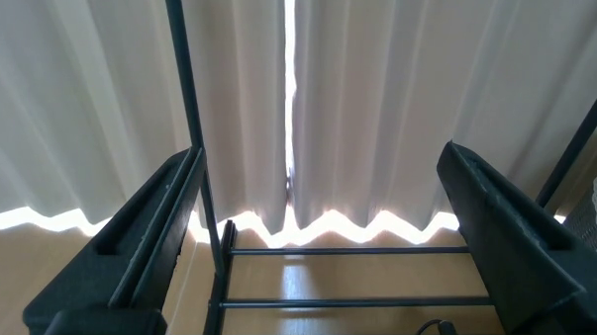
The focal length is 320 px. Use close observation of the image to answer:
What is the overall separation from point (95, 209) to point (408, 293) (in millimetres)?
958

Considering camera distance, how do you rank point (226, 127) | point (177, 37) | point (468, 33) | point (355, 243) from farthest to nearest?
point (355, 243), point (226, 127), point (468, 33), point (177, 37)

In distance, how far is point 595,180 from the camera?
2.309 ft

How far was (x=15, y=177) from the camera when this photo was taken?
0.940 metres

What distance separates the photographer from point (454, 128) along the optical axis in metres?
0.811

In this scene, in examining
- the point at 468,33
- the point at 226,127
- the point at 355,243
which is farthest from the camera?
the point at 355,243

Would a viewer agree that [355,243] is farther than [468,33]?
Yes

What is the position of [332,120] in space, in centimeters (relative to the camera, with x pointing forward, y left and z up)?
(83.9, -8.8, 12.3)

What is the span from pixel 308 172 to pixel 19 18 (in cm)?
73.1

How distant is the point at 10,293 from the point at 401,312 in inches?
40.70

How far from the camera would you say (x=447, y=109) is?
2.595 feet

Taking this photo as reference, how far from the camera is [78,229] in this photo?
103.6cm

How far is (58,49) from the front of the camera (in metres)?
0.732

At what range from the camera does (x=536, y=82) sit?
753 mm

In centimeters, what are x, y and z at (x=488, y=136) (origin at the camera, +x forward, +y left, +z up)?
(85.2, -50.1, 8.1)

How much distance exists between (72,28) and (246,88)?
381 mm

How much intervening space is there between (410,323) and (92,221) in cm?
97.9

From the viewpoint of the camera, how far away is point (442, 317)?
0.814 meters

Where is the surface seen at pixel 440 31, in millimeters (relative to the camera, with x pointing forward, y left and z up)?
(699, -306, 295)

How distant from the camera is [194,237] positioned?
3.324 feet

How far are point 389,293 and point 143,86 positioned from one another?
0.816m

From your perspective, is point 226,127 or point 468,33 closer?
point 468,33

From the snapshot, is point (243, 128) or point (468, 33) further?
point (243, 128)
